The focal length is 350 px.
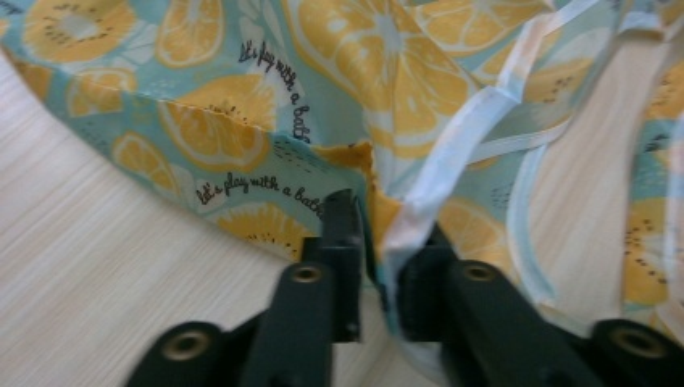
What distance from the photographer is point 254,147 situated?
0.107 metres

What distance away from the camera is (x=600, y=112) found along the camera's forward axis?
0.573ft

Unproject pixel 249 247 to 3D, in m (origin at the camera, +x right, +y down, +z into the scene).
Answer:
(-0.036, 0.021, 0.137)

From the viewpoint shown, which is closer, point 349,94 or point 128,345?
point 349,94

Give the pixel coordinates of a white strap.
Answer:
(484, 113)

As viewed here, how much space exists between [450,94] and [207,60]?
10.4 centimetres

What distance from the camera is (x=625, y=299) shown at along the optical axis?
13.3cm

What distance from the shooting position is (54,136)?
16.1cm

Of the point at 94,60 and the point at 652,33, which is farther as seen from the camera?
the point at 652,33

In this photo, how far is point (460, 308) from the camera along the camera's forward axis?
6.3cm

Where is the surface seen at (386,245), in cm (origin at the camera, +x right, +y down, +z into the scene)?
(1.0, 1.2, 7.8)

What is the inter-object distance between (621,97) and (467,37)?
0.090 meters

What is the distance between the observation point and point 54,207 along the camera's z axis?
146mm

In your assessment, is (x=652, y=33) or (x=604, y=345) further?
(x=652, y=33)

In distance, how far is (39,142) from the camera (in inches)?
6.28

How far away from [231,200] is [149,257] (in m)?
0.049

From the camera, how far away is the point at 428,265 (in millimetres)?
75

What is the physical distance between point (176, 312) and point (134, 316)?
0.049ft
